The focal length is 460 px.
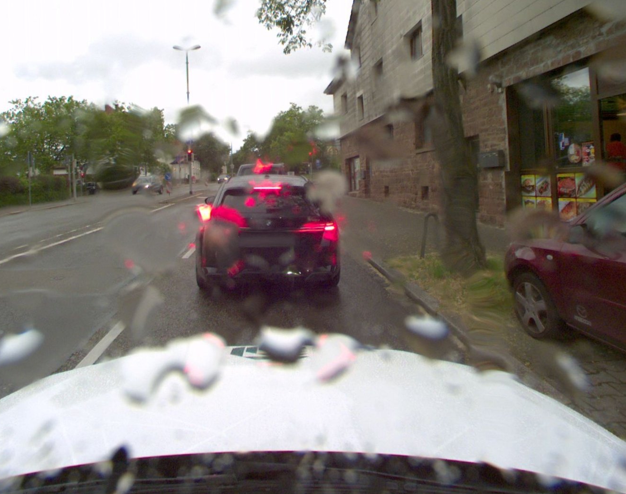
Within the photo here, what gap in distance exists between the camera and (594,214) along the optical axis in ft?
11.9

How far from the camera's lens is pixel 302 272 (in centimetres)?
555

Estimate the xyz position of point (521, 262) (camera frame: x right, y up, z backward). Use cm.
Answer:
(175, -9, -425)

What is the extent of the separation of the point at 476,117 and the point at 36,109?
179 feet

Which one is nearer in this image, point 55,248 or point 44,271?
point 44,271

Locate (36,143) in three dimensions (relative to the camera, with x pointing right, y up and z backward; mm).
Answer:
(-30888, 11256, -47099)

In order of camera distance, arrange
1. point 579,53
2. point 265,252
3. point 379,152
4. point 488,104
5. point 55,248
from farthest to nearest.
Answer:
1. point 379,152
2. point 488,104
3. point 55,248
4. point 579,53
5. point 265,252

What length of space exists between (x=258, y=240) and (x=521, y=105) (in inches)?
288

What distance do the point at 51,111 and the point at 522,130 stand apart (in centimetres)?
5503

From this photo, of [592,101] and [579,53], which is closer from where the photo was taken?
[579,53]

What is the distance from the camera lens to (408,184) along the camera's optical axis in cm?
1596

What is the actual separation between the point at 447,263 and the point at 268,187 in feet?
8.10

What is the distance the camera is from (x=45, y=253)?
860 centimetres

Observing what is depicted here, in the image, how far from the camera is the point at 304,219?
17.9 ft

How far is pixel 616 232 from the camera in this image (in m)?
3.44

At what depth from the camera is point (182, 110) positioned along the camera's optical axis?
2993 cm

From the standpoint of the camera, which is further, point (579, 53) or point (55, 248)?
point (55, 248)

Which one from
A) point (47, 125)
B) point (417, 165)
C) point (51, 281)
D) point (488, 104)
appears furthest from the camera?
point (47, 125)

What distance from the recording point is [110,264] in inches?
304

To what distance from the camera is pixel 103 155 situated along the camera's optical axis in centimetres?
5168

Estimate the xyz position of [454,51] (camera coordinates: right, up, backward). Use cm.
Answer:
(179, 249, -584)

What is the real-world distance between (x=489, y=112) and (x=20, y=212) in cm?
2143

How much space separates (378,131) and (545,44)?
11.0m
